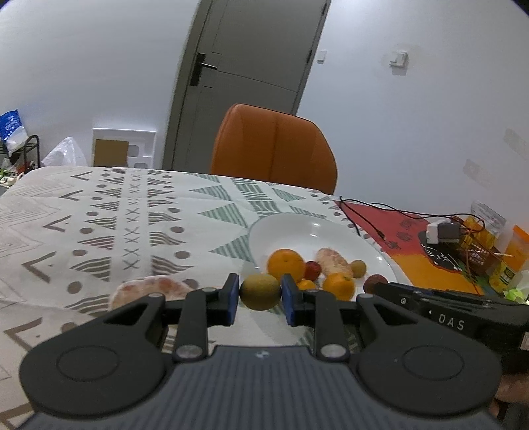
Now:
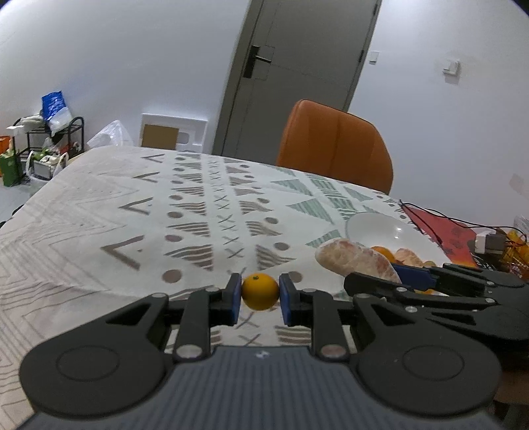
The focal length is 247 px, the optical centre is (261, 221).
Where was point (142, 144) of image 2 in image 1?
[94, 159]
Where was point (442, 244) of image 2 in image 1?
[384, 239]
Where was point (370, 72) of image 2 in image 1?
[318, 71]
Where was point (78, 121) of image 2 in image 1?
[34, 139]
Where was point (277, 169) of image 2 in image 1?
[201, 177]
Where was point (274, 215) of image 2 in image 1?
[181, 223]
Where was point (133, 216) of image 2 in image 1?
[52, 234]
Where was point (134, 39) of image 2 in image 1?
[85, 54]
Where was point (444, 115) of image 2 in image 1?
[392, 108]
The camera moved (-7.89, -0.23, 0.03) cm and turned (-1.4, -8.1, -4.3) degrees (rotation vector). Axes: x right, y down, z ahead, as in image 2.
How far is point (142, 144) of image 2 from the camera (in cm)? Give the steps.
Same point in image 1: (94, 159)
Lens distortion: too large to triangulate
Depth ≈ 145.5 cm
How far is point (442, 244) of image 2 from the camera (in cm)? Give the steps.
Same point in image 1: (384, 239)
Lens distortion: too large to triangulate
Depth ≈ 45.5 cm
